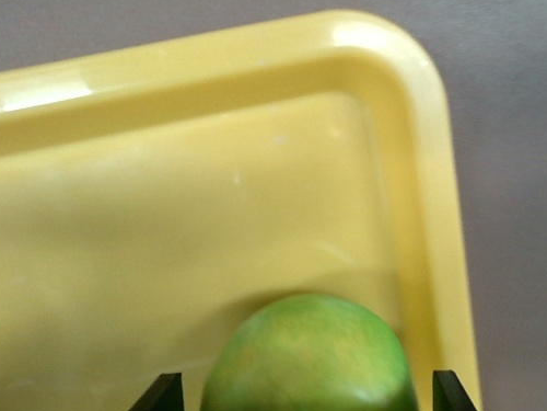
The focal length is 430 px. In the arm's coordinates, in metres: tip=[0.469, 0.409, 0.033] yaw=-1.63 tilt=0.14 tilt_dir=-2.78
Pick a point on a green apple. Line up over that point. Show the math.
Green apple: at (310, 399)
Going straight down, the gripper lands at: (308, 379)
Offset right in the picture ≈ 0.001 m
Offset up in the picture ≈ 0.015 m (measured in the arm's xy plane; from this camera angle, the point appears below the landing spot)
Picture right, in the arm's axes = (cos(yaw), sin(yaw)) = (cos(-1.63), sin(-1.63)) = (-0.059, -0.998)
Picture up, in the arm's axes = (-sin(yaw), cos(yaw)) = (0.998, -0.059)
Move = offset right × picture right + offset up × picture up = 0.001 × (-0.059, -0.998) + 0.015 × (0.998, -0.059) = (0.015, -0.002) m
Target = tip + move = (0.469, 0.409) + (0.015, -0.002) = (0.484, 0.407) m
Length of the move = √(0.015² + (-0.002)²) = 0.015 m
Already lined up (within 0.02 m)? 0.015 < 0.02, so yes
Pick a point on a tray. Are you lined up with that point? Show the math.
Tray: at (178, 184)
Going straight down, the gripper lands at: (308, 379)
Offset right in the picture ≈ -0.051 m
Offset up in the picture ≈ 0.073 m
Picture right, in the arm's axes = (cos(yaw), sin(yaw)) = (cos(-1.63), sin(-1.63)) = (-0.059, -0.998)
Picture up, in the arm's axes = (-sin(yaw), cos(yaw)) = (0.998, -0.059)
Move = offset right × picture right + offset up × picture up = -0.051 × (-0.059, -0.998) + 0.073 × (0.998, -0.059) = (0.076, 0.047) m
Target = tip + move = (0.469, 0.409) + (0.076, 0.047) = (0.545, 0.456) m
Length of the move = √(0.076² + 0.047²) = 0.089 m
Lined up (within 0.02 m)? 0.089 ≥ 0.02, so no
